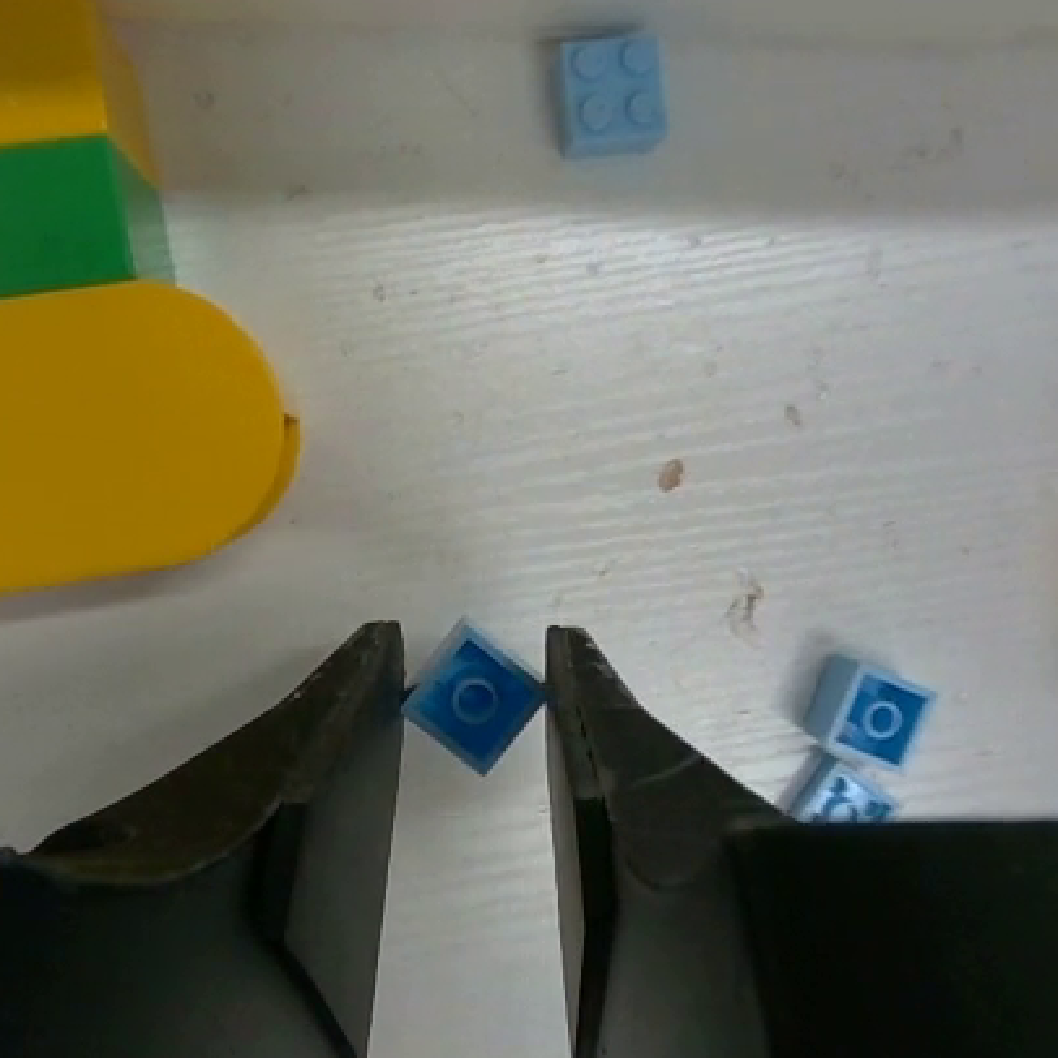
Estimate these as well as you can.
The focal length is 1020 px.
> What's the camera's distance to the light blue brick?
16.3 centimeters
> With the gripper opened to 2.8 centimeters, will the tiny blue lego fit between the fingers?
Yep
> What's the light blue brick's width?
1.8 centimeters
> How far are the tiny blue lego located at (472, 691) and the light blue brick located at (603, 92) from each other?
9.7 centimeters
